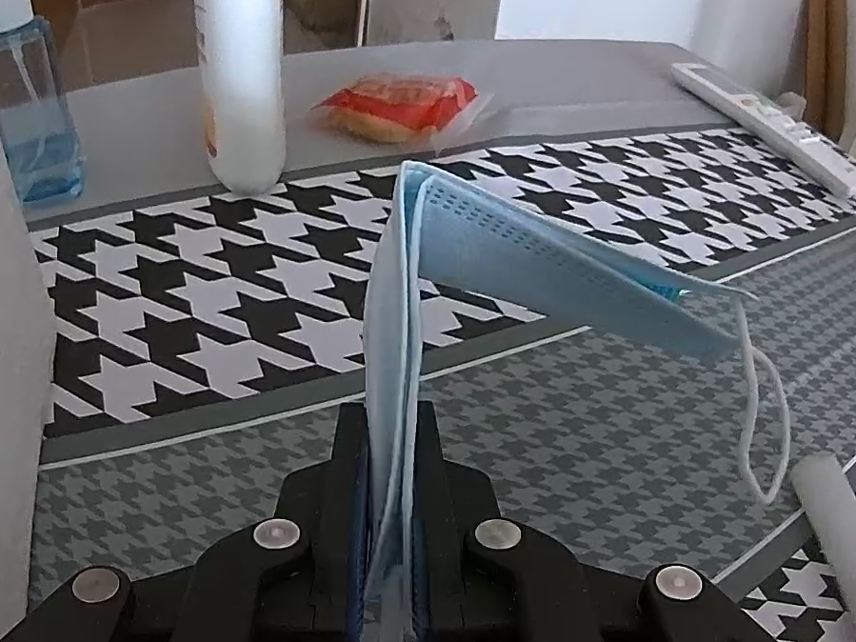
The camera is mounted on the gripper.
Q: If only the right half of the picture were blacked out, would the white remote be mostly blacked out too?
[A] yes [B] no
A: A
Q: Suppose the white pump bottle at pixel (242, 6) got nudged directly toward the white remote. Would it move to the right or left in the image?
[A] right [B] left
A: A
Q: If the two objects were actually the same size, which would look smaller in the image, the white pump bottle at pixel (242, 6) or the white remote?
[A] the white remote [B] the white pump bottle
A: A
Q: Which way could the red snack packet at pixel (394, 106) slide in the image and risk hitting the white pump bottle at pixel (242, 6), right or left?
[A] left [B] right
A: A
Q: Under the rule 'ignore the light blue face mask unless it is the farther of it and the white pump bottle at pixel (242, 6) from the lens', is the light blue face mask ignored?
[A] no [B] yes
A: B
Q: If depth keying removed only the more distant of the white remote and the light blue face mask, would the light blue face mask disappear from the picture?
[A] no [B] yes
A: A
